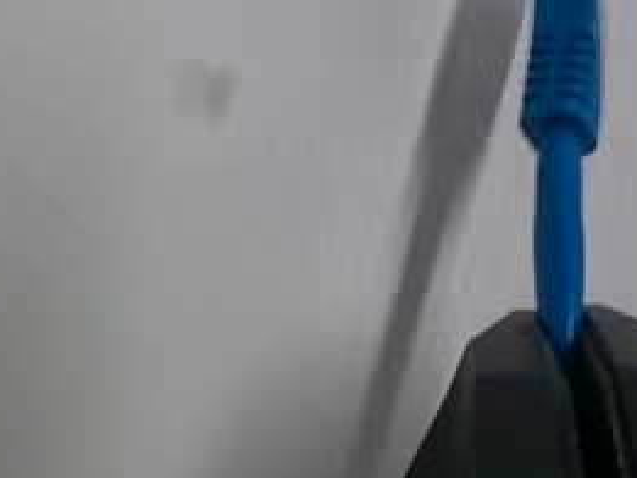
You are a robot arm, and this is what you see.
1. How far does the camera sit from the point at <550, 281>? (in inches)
3.6 inches
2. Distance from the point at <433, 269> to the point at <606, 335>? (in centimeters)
4.8 centimeters
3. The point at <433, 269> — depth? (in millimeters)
127 millimeters
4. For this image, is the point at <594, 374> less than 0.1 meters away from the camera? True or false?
True
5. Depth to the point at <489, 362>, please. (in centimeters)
8.1 centimeters
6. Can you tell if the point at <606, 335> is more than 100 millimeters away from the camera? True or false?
False
